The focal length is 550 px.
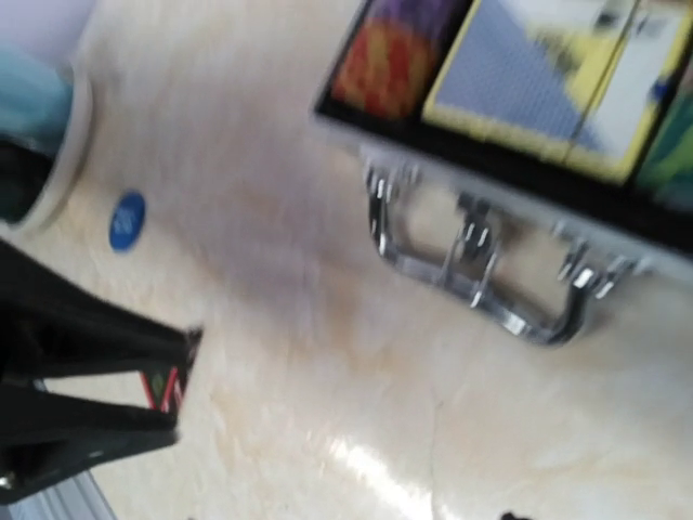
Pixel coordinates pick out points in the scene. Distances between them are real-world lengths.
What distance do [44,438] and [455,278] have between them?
153mm

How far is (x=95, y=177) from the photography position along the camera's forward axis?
47.5cm

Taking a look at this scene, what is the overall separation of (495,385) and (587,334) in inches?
1.58

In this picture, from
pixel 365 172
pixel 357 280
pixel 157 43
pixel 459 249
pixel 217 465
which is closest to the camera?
pixel 459 249

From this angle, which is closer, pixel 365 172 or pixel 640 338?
pixel 640 338

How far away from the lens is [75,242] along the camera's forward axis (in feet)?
1.558

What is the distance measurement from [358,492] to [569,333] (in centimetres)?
11.8

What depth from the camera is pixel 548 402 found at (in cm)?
19.0

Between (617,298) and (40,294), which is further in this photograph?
(617,298)

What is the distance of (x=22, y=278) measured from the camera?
0.528 ft

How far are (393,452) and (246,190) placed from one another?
0.580 feet

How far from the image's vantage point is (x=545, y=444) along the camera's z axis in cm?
18.8

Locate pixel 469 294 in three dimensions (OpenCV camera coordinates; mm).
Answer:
(48, 13, 205)

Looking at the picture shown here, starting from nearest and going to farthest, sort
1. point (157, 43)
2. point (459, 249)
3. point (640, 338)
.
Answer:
point (640, 338) < point (459, 249) < point (157, 43)

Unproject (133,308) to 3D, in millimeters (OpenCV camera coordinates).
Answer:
(-149, 34, 382)

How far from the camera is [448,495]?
0.206m

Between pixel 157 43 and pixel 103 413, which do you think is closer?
pixel 103 413

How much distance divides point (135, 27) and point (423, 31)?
0.392 meters

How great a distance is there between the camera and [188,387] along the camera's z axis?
12.67 inches

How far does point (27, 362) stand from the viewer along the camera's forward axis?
19.4cm

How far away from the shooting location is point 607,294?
185 millimetres

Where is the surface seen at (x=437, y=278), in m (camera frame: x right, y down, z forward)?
(0.038, 0.007, 0.217)

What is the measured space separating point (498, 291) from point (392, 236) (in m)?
0.055
